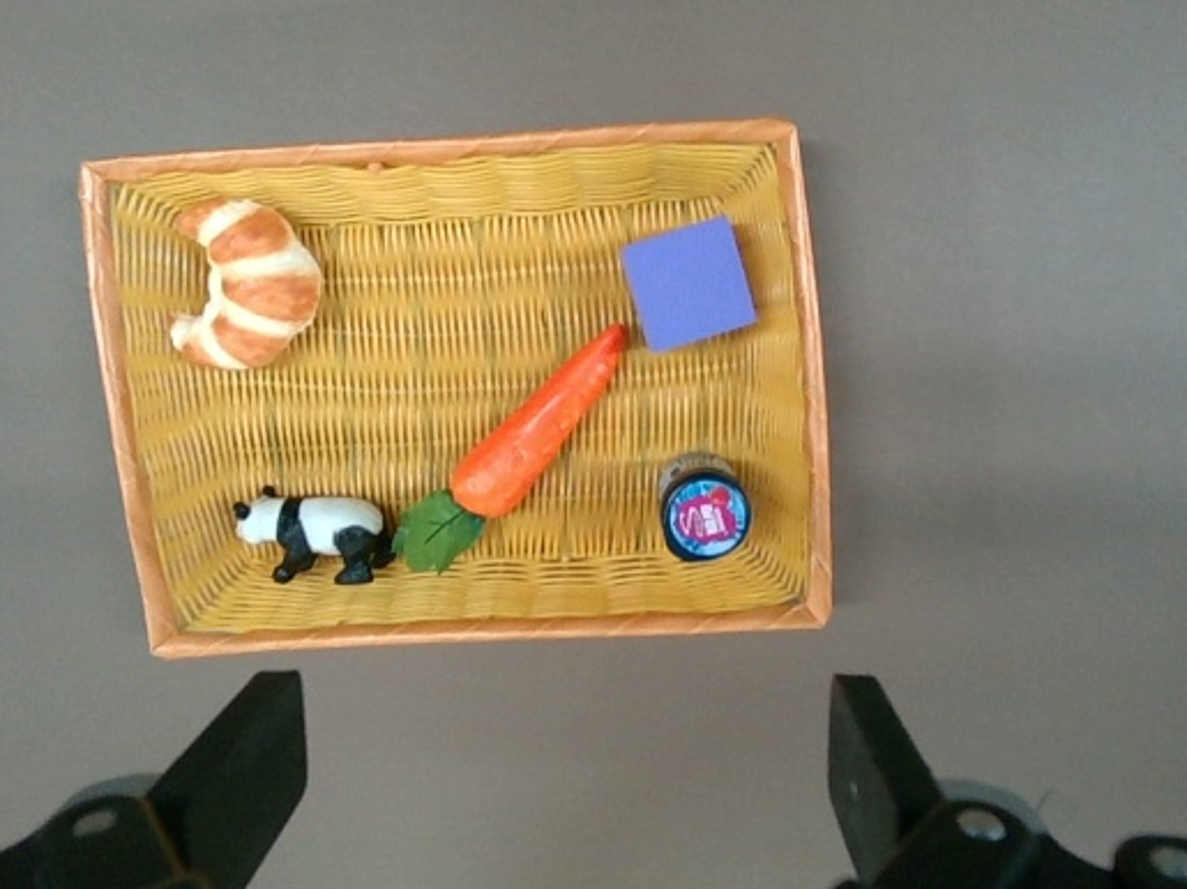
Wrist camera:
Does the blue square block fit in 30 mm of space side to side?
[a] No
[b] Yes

a

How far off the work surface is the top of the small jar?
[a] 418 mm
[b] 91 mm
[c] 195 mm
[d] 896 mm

b

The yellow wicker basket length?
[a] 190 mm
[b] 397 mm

b

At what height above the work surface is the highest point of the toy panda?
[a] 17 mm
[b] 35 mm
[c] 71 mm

b

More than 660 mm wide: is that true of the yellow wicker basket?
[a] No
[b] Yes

a

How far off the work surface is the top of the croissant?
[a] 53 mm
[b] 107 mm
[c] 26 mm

a

